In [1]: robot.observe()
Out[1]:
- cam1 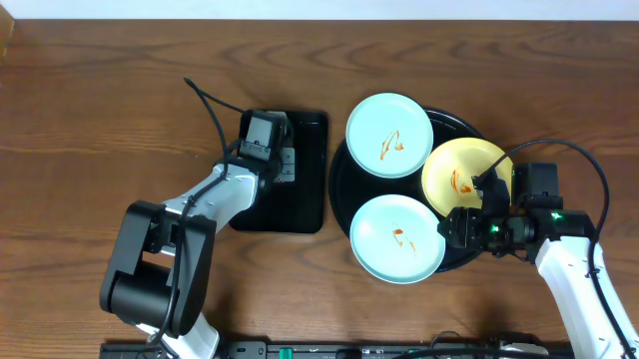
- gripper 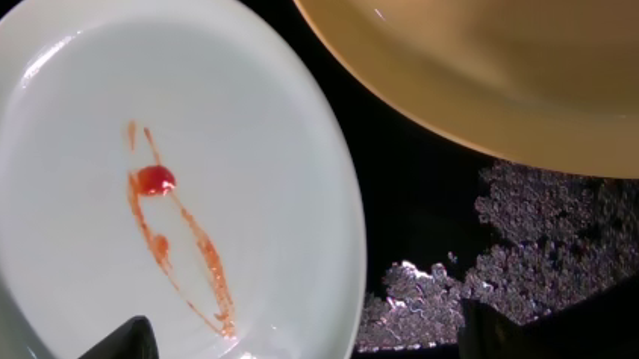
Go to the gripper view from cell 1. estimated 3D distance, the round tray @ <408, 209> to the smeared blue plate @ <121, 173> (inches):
4.2
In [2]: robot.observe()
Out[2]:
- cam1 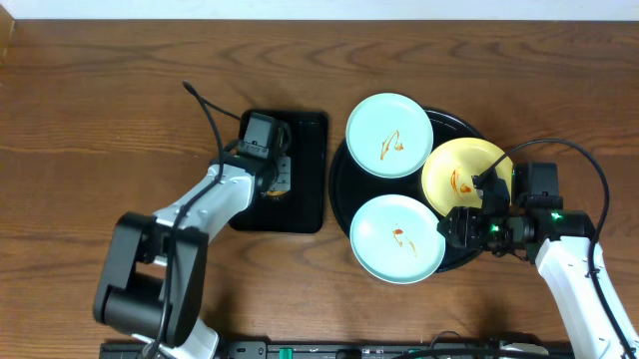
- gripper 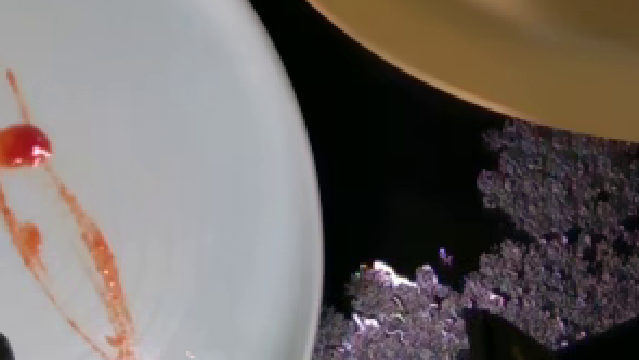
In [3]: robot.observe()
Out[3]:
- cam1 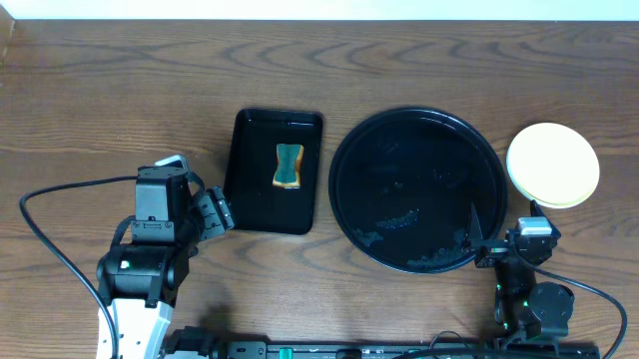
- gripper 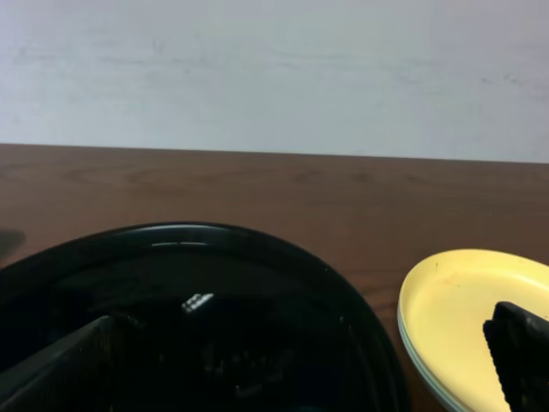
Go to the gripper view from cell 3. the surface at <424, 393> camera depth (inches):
10.0
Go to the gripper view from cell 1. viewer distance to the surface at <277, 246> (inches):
6.5
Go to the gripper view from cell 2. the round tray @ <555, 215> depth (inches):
6.1
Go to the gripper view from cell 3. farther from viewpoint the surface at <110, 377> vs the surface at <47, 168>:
surface at <47, 168>
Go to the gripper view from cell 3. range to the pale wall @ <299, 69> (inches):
21.4
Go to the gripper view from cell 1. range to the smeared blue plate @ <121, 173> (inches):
7.2
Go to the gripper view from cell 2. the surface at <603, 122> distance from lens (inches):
4.9
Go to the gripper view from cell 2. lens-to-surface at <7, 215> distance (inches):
7.1
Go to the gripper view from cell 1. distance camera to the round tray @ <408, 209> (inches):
6.3
